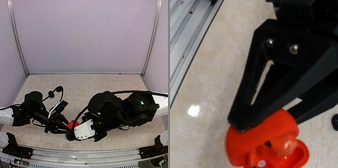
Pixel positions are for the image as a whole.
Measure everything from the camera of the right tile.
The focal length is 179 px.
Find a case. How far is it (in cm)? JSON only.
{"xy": [261, 143], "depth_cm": 10.0}
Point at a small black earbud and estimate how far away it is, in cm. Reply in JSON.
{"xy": [337, 122], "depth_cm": 51.5}
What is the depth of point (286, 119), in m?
0.105
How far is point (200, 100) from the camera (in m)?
0.317
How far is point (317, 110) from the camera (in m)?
0.127
